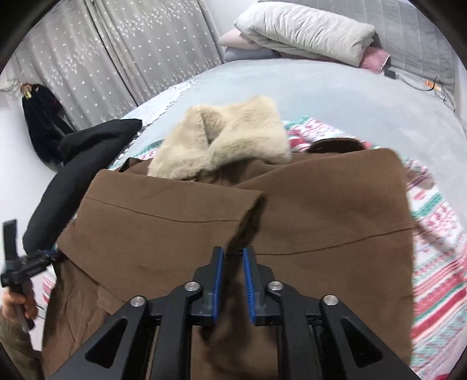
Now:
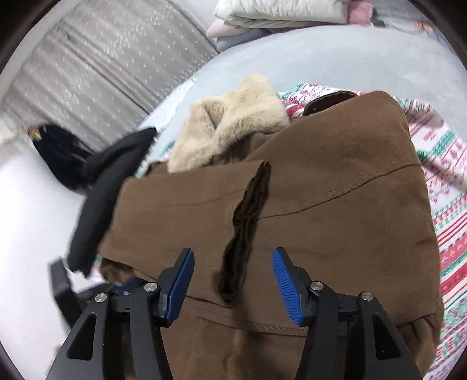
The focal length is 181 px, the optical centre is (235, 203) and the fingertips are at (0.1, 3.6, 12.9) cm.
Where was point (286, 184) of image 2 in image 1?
[281, 223]
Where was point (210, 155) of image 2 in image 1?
[198, 169]
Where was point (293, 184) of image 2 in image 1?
[289, 225]
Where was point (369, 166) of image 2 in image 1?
[369, 223]
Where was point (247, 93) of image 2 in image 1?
[253, 113]
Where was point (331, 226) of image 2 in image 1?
[321, 274]
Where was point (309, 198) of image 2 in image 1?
[303, 243]
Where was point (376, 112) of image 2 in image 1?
[383, 172]
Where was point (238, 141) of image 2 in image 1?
[233, 163]
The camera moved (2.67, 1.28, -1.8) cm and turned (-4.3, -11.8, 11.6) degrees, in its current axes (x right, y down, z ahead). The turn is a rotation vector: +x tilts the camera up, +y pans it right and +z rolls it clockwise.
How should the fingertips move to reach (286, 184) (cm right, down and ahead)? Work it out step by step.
Same point in image 1: (281, 223)
Lens distortion: small
With the camera's turn undone = (281, 223) rotated by (4.3, 11.8, -11.6) degrees = (325, 196)
Parallax in x = 325 - 286 = 39 px
Pixels from centre = 325 - 235 = 90 px
Depth = (focal length × move right - pixels from centre × move ahead) / parallax = (181 × 2.67 - 90 × (-1.8)) / 39 = (483.27 - (-162)) / 39 = 645.27 / 39 = 16.5 cm
Right of the camera ≈ 4.9 cm
Down from the camera ≈ -1.8 cm
Offset = (right, down, depth) - fingertips = (4.9, -1.8, 16.5) - (0.1, 3.6, 12.9) = (4.8, -5.4, 3.6) cm
Is that point where the fingertips would close? no
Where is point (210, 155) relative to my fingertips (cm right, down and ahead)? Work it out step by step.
Same point in image 1: (198, 169)
Lens distortion: small
With the camera's turn undone = (198, 169) rotated by (4.3, 11.8, -11.6) degrees = (228, 160)
Parallax in x = 228 - 210 = 18 px
Pixels from centre = 228 - 235 = -7 px
Depth = (focal length × move right - pixels from centre × move ahead) / parallax = (181 × 2.67 - (-7) × (-1.8)) / 18 = (483.27 - 12.6) / 18 = 470.67 / 18 = 26.1 cm
Right of the camera ≈ -3.6 cm
Down from the camera ≈ -7.1 cm
Offset = (right, down, depth) - fingertips = (-3.6, -7.1, 26.1) - (0.1, 3.6, 12.9) = (-3.7, -10.7, 13.2) cm
Is that point where the fingertips would close? no
